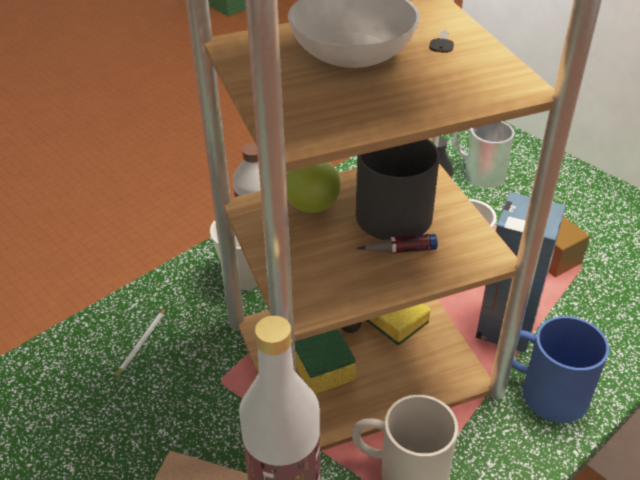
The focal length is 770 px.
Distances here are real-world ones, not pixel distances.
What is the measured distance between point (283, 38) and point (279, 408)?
14.28 inches

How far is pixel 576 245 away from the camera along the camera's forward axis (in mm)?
1098

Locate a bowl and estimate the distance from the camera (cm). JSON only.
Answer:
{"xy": [353, 29], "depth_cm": 77.2}

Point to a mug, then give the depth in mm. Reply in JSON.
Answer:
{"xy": [416, 434], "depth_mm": 898}

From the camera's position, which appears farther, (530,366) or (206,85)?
(530,366)

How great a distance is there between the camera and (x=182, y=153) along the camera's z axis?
2.61m

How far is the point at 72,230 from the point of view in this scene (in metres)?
2.32

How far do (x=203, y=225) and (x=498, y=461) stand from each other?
5.150 ft

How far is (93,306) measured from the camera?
1.09 m

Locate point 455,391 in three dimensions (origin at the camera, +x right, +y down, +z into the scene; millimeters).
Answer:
(169, 189, 961)

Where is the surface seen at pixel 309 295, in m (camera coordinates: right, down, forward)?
(-0.011, 0.057, 0.798)

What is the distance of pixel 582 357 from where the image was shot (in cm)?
95.5

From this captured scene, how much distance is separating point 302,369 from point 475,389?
0.22 meters

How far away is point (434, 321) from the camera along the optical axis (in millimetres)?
1048

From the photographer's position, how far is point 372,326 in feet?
3.42

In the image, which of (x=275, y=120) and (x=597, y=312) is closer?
(x=275, y=120)

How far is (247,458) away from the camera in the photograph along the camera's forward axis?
75.4 cm

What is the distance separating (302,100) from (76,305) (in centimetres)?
157.6
